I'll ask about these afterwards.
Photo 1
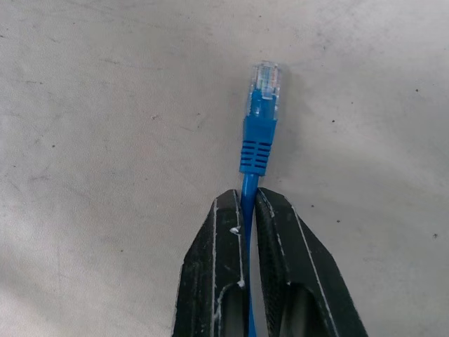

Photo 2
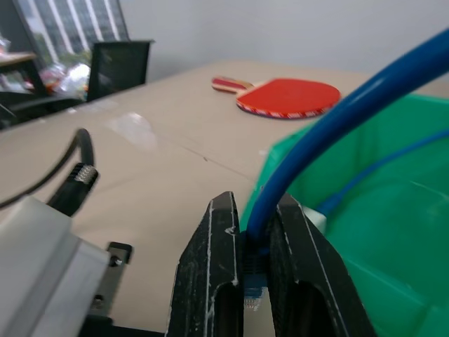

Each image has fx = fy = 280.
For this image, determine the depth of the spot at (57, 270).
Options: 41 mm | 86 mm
86 mm
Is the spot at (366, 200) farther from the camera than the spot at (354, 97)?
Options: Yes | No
Yes
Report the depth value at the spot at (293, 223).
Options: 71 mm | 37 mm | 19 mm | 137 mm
71 mm
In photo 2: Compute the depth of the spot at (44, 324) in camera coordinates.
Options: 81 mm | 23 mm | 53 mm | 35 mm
81 mm
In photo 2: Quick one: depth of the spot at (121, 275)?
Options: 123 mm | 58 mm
123 mm
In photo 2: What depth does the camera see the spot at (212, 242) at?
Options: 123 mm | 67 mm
67 mm
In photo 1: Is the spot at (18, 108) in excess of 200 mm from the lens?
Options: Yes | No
No
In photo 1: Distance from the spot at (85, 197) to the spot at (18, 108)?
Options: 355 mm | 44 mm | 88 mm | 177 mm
44 mm
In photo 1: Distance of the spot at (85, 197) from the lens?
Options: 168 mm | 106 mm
106 mm
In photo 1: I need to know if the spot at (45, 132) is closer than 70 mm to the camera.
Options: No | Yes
No
